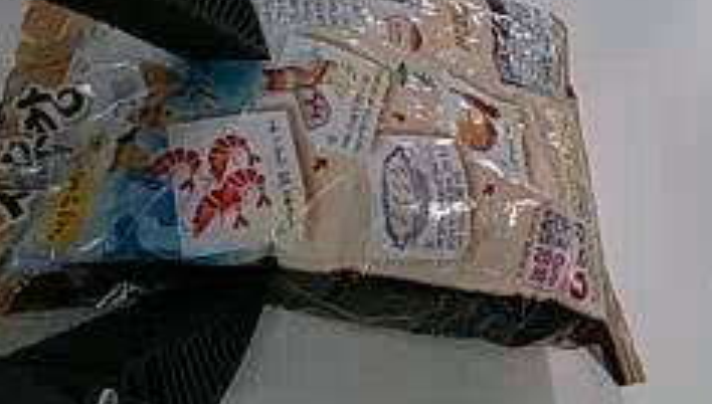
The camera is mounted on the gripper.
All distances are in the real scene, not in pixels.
Going straight from the spot at (438, 336) to the spot at (635, 140) covers 185 mm.
Going straight from the spot at (638, 242) to the spot at (695, 176) covers 81 mm.
Going straight from the spot at (698, 55) to the spot at (604, 212) covers 207 mm.
